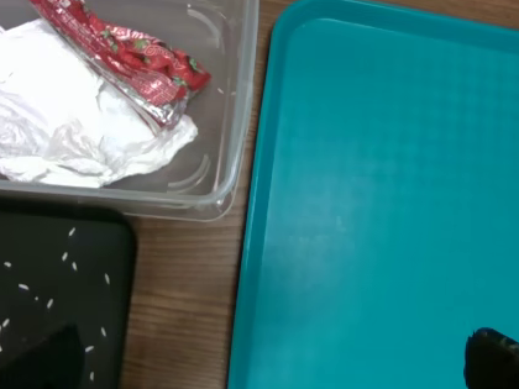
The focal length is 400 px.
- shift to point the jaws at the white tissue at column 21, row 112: Left: 17.8cm / up: 0.6cm
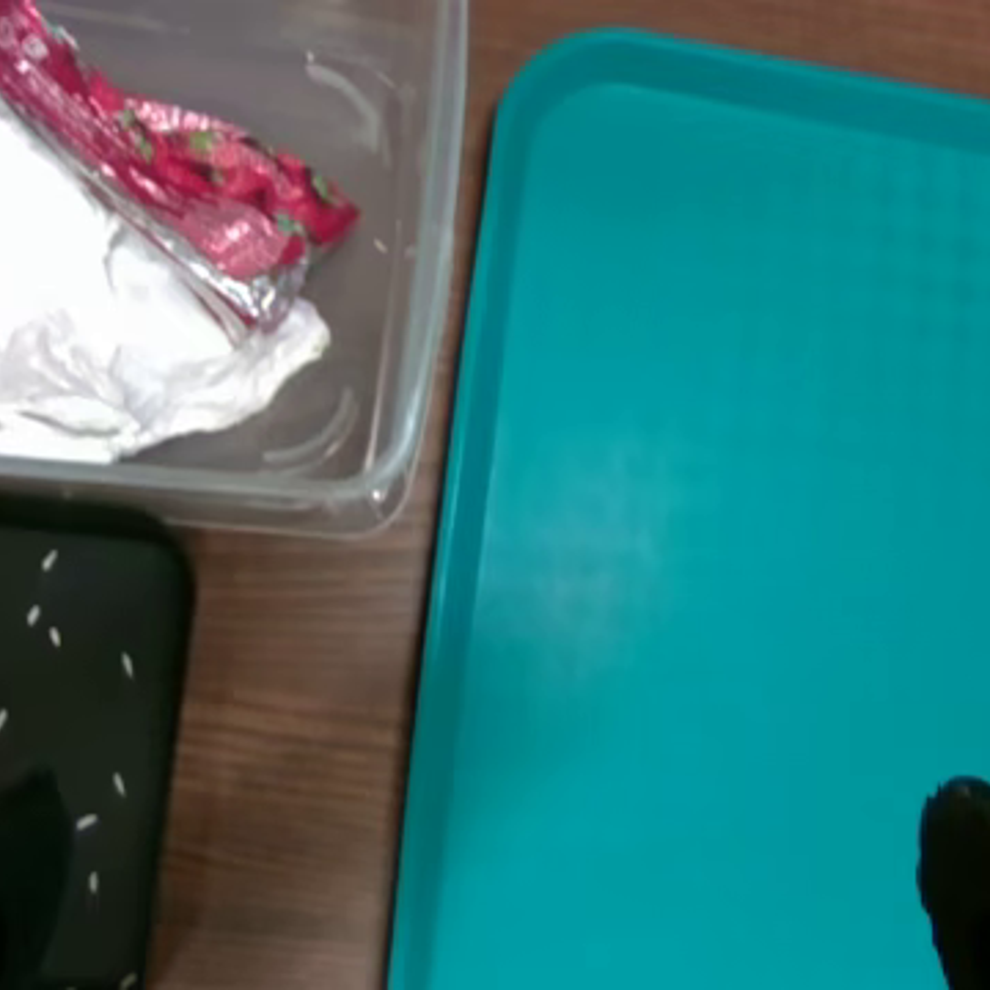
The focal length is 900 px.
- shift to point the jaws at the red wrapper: Left: 8.5cm / up: 3.1cm
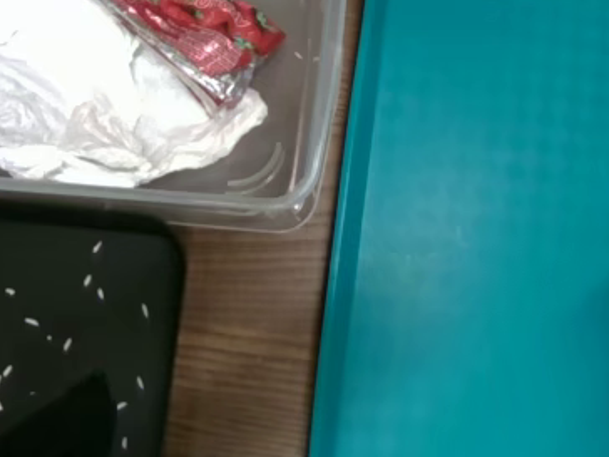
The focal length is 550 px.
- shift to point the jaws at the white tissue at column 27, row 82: Left: 17.9cm / up: 0.8cm
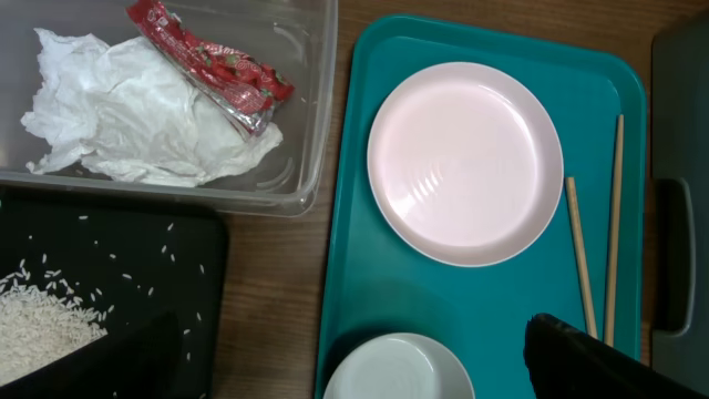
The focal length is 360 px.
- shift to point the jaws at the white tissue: Left: 18.2cm / up: 0.8cm
